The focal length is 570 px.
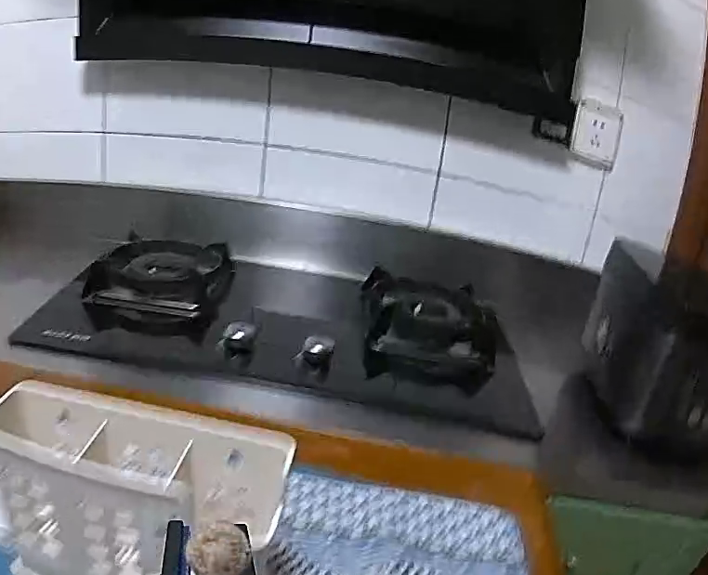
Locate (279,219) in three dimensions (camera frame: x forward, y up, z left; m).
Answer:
(1.093, 0.131, 0.140)

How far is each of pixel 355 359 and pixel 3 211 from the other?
0.851 metres

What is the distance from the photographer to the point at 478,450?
2.205ft

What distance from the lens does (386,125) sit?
1.048m

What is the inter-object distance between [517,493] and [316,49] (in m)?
0.764

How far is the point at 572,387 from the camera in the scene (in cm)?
87.7

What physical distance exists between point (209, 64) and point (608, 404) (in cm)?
89.0

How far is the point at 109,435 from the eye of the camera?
1.135ft

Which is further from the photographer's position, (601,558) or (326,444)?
(601,558)

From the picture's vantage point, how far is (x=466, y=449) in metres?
0.668

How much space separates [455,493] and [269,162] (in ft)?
2.408

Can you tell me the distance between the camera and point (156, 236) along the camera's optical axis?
1.107m

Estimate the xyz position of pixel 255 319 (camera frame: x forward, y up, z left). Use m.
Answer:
(0.877, -0.049, 0.151)

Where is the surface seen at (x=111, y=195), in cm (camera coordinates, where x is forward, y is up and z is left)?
(107.7, 20.0, 47.5)

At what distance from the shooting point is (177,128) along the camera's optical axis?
105.5 cm

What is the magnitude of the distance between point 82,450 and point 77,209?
897 mm

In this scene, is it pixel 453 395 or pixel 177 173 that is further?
pixel 177 173

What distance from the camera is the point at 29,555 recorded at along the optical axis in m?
0.327

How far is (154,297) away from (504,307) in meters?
0.676

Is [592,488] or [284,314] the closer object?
[592,488]

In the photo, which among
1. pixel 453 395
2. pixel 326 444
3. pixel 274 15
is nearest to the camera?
pixel 326 444

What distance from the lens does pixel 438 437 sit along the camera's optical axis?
680mm

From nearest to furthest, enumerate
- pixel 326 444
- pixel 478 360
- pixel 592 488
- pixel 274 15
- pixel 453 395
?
pixel 326 444 → pixel 592 488 → pixel 453 395 → pixel 478 360 → pixel 274 15
